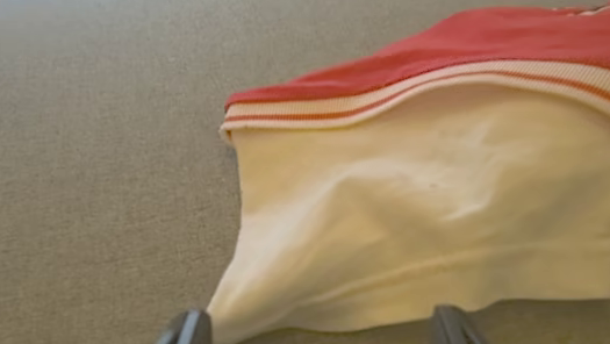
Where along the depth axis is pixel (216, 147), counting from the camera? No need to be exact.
Close to 23 cm.
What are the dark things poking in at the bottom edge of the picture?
The gripper's finger tips
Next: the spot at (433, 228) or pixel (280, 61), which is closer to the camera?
The spot at (433, 228) is closer to the camera.
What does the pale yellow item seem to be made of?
Soft fabric
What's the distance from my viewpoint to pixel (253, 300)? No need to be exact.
15 cm, roughly.
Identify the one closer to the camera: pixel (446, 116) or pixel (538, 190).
Pixel (538, 190), by the look of it.
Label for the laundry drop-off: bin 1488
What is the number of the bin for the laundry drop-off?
Bin 1488
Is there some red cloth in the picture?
Yes, there is red cloth in the picture.
